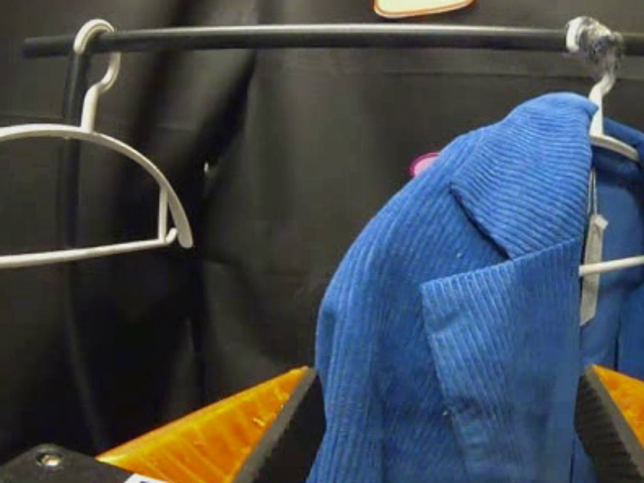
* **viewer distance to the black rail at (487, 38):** 29.1 centimetres
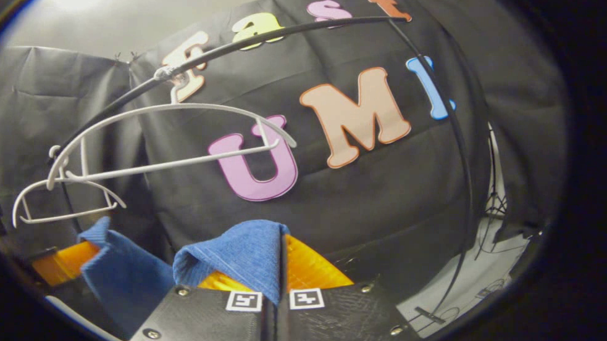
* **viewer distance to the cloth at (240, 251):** 10.5 centimetres
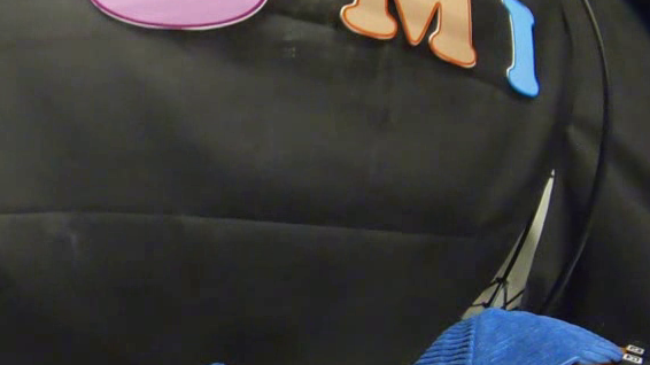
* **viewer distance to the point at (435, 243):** 67.9 centimetres
